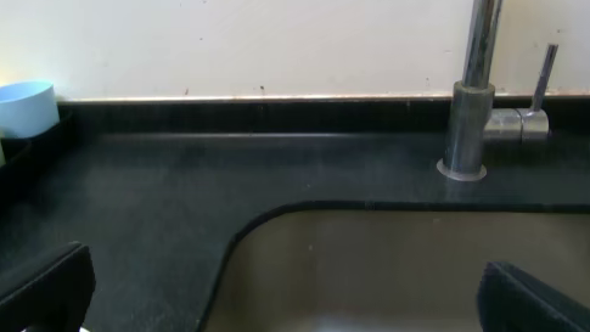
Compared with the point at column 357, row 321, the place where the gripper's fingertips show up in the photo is higher.
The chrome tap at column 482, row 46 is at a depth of 35.5 centimeters.
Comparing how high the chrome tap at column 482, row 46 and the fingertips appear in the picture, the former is higher.
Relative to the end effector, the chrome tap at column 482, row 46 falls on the right.
